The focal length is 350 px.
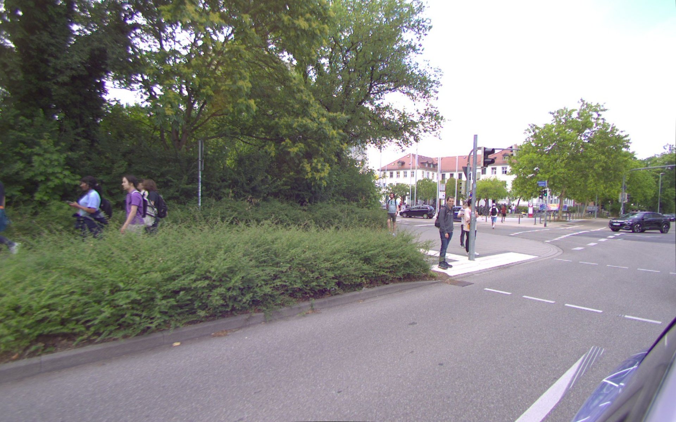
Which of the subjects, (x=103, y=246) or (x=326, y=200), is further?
(x=326, y=200)

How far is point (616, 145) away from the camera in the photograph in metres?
33.1

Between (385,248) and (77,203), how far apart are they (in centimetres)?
558

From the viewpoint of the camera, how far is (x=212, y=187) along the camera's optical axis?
483 inches

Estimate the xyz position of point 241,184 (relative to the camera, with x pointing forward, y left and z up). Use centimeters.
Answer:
(1284, 338, 80)

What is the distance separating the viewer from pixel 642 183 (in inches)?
2113

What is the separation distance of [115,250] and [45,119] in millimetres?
7442

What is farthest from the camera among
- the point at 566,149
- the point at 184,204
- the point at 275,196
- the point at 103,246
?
the point at 566,149

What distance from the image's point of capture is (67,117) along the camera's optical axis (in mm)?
10948

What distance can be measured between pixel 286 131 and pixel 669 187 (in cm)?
8433

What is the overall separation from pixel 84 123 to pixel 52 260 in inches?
370

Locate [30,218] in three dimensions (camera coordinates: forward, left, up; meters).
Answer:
(8.28, 7.17, -0.27)

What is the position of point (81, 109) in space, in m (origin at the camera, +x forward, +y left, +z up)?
(11.12, 8.01, 3.00)

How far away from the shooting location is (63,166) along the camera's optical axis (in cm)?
931

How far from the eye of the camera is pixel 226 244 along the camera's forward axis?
490cm

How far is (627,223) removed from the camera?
25.5 meters

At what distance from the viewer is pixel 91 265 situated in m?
3.71

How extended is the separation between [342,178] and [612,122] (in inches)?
1230

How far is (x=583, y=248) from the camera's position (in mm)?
13782

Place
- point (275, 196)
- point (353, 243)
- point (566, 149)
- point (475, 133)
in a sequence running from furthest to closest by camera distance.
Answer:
point (566, 149)
point (275, 196)
point (475, 133)
point (353, 243)

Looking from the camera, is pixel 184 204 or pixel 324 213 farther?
pixel 324 213

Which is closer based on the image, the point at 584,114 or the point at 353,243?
the point at 353,243

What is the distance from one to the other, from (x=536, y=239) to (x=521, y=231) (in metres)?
4.96
